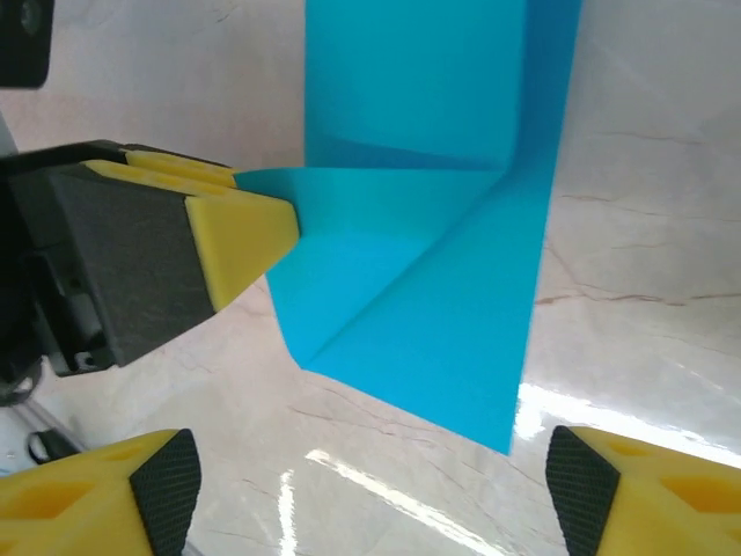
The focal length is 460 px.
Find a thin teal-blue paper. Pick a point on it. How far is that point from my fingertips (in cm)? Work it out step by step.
Where the fingertips would meet: at (372, 451), depth ≈ 9.3 cm
Thin teal-blue paper: at (402, 292), depth ≈ 16.5 cm
Ahead = object depth - fingertip depth = 16.5 - 9.3 = 7.2 cm
Right of the fingertips ≈ 1.2 cm
Down from the fingertips ≈ -3.0 cm
Total distance = √(ahead² + right² + down²) = √(7.2² + 1.2² + (-3.0)²) = 7.9 cm
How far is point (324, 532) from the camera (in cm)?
22.5
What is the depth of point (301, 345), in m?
0.203
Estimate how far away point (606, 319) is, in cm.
12.5
